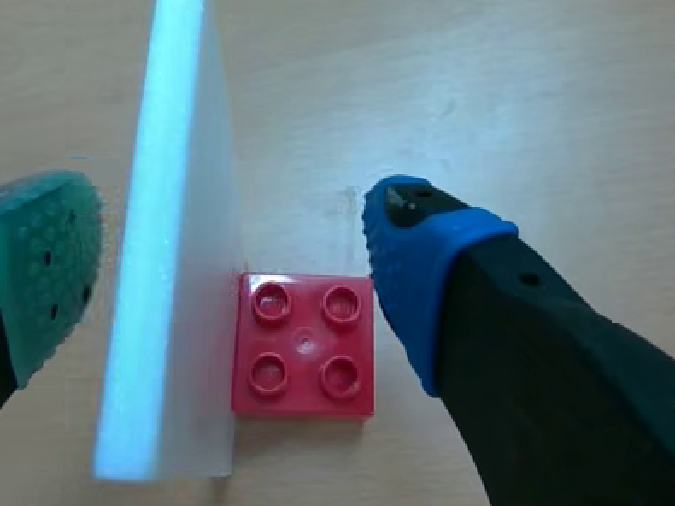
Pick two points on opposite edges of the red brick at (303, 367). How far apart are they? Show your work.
Physical size ≈ 3.4 cm
Edge pixels: (302, 418), (305, 276)
Size in the image = √((305 - 302)² + (418 - 276)²) = 142 px
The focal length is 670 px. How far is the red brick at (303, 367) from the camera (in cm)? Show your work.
Depth = focal length × physical size / size in the image = 670 × 3.4 / 142 = 16.0 cm
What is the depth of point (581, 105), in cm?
21.1
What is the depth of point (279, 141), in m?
0.208
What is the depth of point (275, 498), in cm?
16.6
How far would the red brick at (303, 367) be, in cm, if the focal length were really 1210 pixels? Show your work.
Depth = focal length × physical size / size in the image = 1210 × 3.4 / 142 = 29.0 cm
